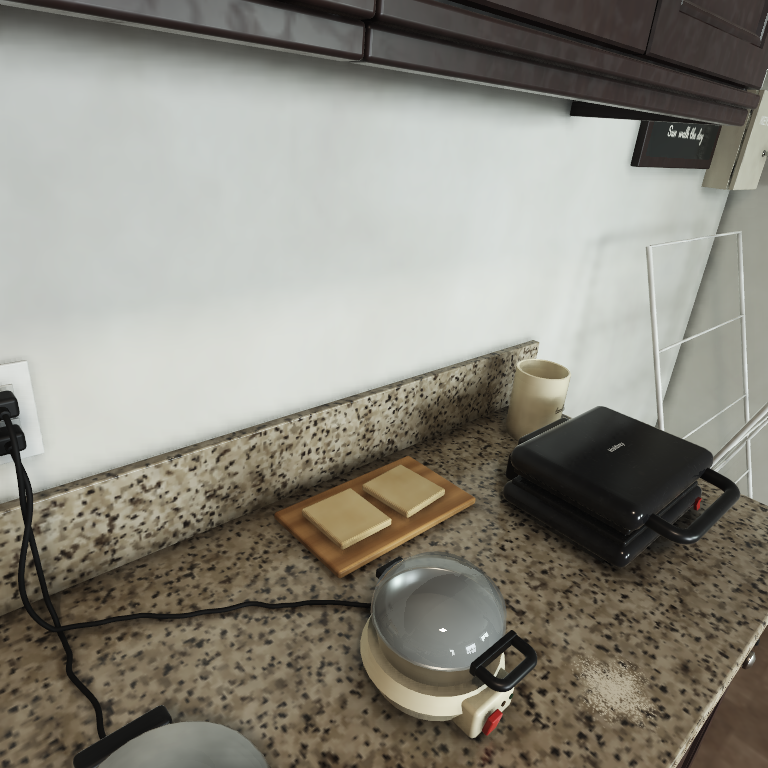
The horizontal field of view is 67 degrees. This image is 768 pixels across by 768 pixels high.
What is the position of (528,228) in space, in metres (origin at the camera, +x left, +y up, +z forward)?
(-0.300, 0.323, 1.191)

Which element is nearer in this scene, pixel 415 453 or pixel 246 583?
pixel 246 583

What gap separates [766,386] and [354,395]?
161.1cm

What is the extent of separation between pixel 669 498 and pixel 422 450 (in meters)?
0.45

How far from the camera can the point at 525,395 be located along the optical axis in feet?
3.82

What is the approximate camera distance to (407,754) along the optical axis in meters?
0.59

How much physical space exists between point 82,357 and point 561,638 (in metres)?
0.69

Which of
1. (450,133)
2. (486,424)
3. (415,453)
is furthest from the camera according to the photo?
(486,424)

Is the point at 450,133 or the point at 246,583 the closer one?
the point at 246,583

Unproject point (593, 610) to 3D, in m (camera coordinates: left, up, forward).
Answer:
(-0.288, -0.312, 0.791)

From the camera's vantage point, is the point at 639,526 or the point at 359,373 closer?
the point at 639,526

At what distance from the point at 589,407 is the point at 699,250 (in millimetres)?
670

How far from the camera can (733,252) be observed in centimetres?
190.2

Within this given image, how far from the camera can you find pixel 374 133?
2.770 feet

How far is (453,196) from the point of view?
1.00 m

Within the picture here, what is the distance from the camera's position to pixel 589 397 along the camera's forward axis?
5.618 feet

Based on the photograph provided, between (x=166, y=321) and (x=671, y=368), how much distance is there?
192.7 cm

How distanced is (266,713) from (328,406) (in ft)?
1.54

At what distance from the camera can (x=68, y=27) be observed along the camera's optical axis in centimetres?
55.7

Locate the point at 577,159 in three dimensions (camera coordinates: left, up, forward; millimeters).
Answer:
(-411, 477, 1221)

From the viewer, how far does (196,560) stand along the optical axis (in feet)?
2.68

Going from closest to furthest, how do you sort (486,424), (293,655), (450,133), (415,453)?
(293,655), (450,133), (415,453), (486,424)

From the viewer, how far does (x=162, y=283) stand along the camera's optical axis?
711 millimetres
